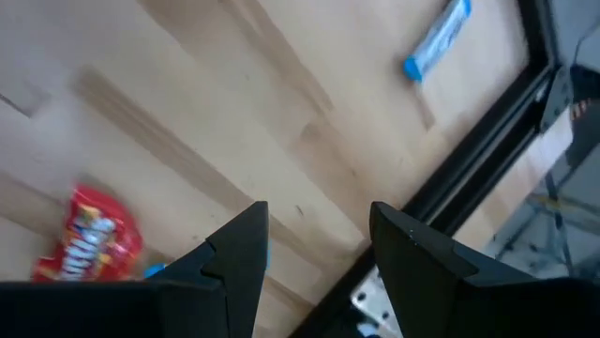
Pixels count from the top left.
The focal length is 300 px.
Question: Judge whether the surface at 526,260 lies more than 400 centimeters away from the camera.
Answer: No.

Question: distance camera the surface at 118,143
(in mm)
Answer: About 188 millimeters.

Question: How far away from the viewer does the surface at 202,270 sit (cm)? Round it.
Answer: Maybe 6 centimeters.

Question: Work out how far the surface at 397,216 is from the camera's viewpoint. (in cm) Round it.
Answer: Around 9 centimeters.

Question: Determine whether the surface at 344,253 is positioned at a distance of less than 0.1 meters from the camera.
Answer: No.

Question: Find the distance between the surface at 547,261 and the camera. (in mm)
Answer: It's roughly 2668 millimeters from the lens.

